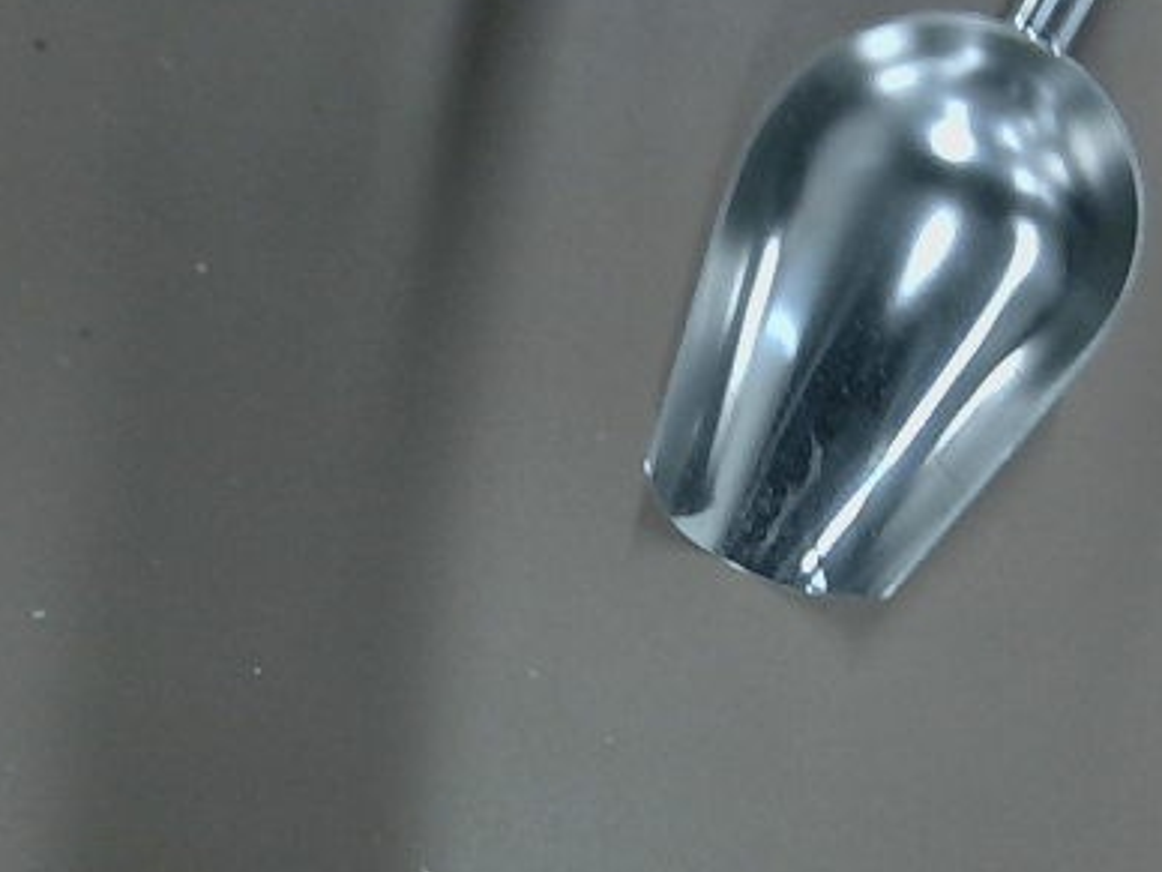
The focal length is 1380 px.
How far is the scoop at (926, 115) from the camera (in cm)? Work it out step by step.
Real size ≈ 8.6 cm
Opposite edges: (809, 66), (1140, 207)
Size in the image = √((1140 − 809)² + (207 − 66)²) = 360 px
Distance = focal length × real size ÷ size in the image = 1380 × 8.6 ÷ 360 = 33.0 cm
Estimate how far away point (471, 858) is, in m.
0.357
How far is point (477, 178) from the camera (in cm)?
35.3
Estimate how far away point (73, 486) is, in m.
0.347
